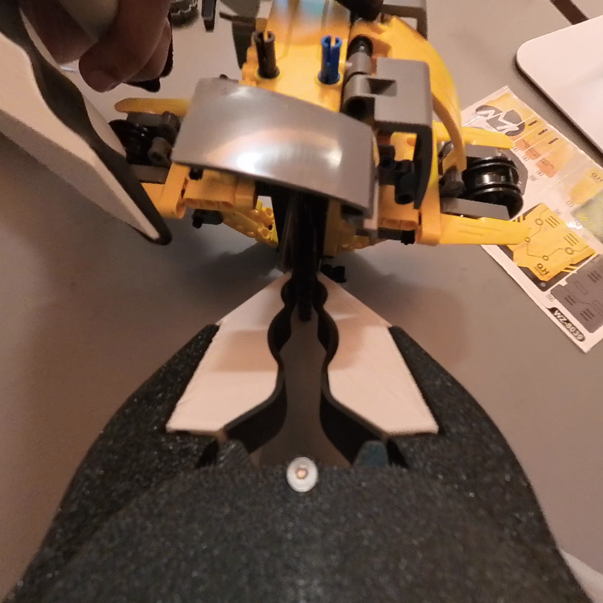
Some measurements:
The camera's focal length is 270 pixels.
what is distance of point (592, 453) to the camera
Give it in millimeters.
Roughly 151 mm from the viewpoint.
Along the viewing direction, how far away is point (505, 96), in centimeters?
23.2 cm or so.
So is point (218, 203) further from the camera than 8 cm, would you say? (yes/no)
yes
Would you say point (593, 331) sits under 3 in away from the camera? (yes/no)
no
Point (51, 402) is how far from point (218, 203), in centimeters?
It comes to 15.7 cm.
